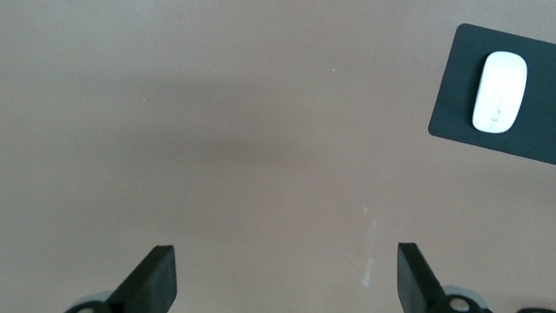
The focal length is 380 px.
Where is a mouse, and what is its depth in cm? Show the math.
Pixel: (504, 76)
Opposite edges: (491, 133), (510, 52)
Apparent size = √((510 - 491)² + (133 - 52)²) = 83 px
Actual size ≈ 11.4 cm
Depth = focal length × actual size / apparent size = 380 × 11.4 / 83 = 52.2 cm
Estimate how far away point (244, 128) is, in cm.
56.6
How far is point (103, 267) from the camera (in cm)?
63.3
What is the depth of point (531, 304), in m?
0.582
